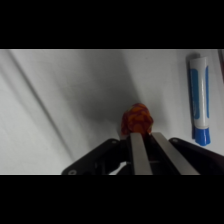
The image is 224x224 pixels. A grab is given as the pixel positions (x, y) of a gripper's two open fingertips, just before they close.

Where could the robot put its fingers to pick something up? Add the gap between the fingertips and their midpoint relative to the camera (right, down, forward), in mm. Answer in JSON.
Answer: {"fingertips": [[183, 107], [212, 100]], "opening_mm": 39, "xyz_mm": [117, -13, 165]}

